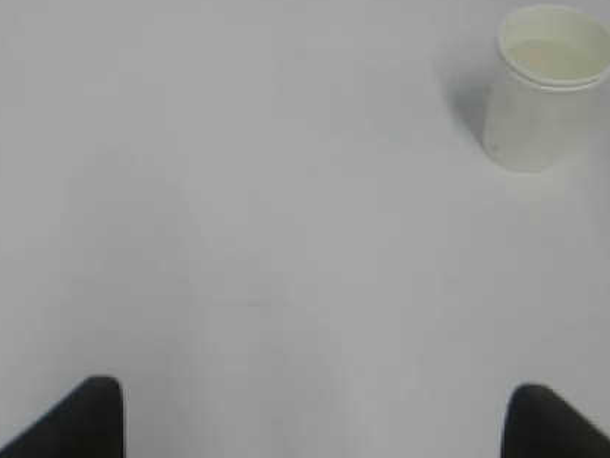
Compute the depth of the surface at column 37, row 66 in camera coordinates.
(A) 93.6 cm
(B) 28.3 cm
(C) 51.4 cm
-> (C)
the depth at the surface at column 93, row 182?
(A) 28.9 cm
(B) 44.7 cm
-> (B)
dist the surface at column 194, row 294 to the surface at column 37, row 66?
(A) 15.1 cm
(B) 23.0 cm
(C) 52.9 cm
(D) 34.9 cm
-> (B)
Can you tell me whether the surface at column 516, row 69 or the surface at column 392, row 153 is closer to the camera?
(A) the surface at column 392, row 153
(B) the surface at column 516, row 69
-> (B)
Please tell me the depth of the surface at column 194, row 294 as seen from the camera.
(A) 22.0 cm
(B) 130.4 cm
(C) 72.0 cm
(D) 39.8 cm
-> (D)
I need to know which is nearer the camera, the surface at column 403, row 110 or the surface at column 387, row 427.
(A) the surface at column 403, row 110
(B) the surface at column 387, row 427
-> (B)
Calculate the distance from the surface at column 403, row 110 to the surface at column 392, row 153.
(A) 4.2 cm
(B) 8.0 cm
-> (A)
